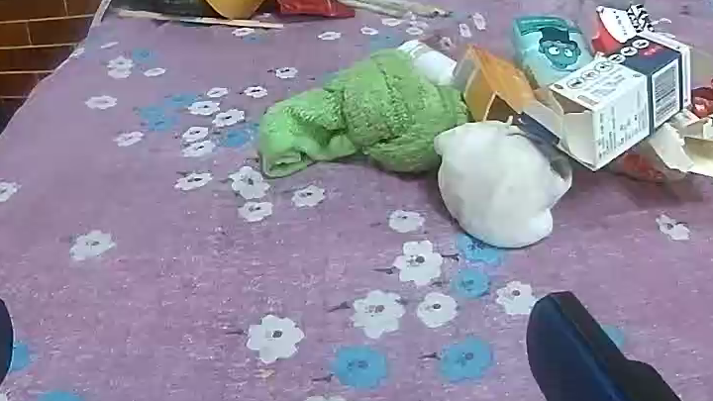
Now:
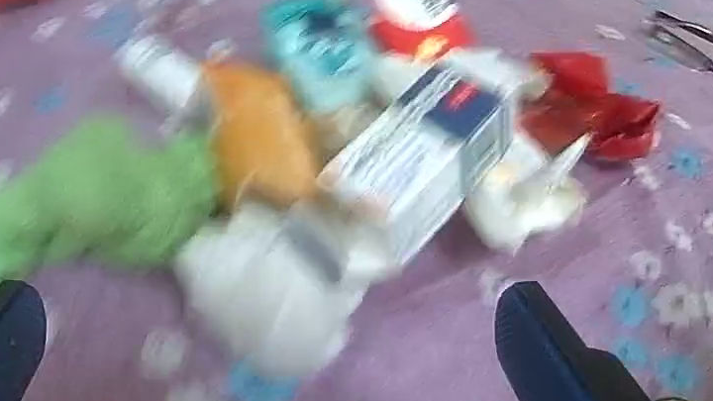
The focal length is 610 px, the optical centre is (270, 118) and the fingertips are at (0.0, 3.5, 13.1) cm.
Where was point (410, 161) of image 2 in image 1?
[613, 81]
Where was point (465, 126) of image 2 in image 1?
[654, 65]
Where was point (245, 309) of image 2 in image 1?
[478, 174]
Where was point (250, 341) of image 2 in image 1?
[477, 204]
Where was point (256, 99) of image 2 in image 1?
[502, 71]
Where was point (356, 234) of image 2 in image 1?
[568, 123]
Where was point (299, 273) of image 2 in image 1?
[523, 153]
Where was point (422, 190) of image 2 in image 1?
[619, 98]
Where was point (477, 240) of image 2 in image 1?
[657, 174]
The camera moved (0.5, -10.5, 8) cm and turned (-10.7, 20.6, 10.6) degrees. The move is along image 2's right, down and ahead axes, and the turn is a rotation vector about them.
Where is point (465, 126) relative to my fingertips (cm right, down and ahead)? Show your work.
In image 1: (654, 65)
Lens distortion: too large to triangulate
Estimated depth: about 21.0 cm
Right of the camera: about 7.0 cm
Down from the camera: about 0.3 cm
From the fingertips = (right, down, depth) - fingertips = (7.0, 0.3, 21.0) - (0.0, 3.5, 13.1) = (7.0, -3.2, 7.9) cm
Between the fingers? no
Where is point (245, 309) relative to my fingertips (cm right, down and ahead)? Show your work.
In image 1: (478, 174)
Lens distortion: small
Without the rotation = (478, 174) rotated by (10.7, -20.6, -10.6) degrees = (248, 42)
Disparity in y = 42 - 309 = -267 px
Pixels from centre = 42 - 118 = -76 px
Depth = (focal length * move down - pixels from centre * move ahead) / disparity = (610 * (-10.5) - (-76) * 8) / (-267) = (-6405 - (-608)) / (-267) = -5797 / (-267) = 21.7 cm
Right of the camera: about -0.9 cm
Down from the camera: about 7.0 cm
From the fingertips = (right, down, depth) - fingertips = (-0.9, 7.0, 21.7) - (0.0, 3.5, 13.1) = (-0.9, 3.5, 8.6) cm
Between the fingers? no
